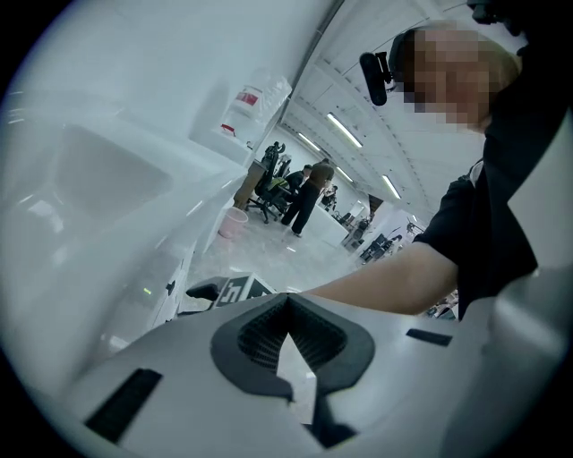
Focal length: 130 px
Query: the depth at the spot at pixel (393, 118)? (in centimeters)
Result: 173.0
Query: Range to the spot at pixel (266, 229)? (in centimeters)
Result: 214.6
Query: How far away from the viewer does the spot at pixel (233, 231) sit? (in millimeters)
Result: 1316
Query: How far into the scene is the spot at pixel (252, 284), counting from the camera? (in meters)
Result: 0.176
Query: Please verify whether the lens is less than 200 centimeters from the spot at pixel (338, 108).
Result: No.
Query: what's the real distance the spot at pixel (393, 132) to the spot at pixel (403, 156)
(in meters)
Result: 0.651
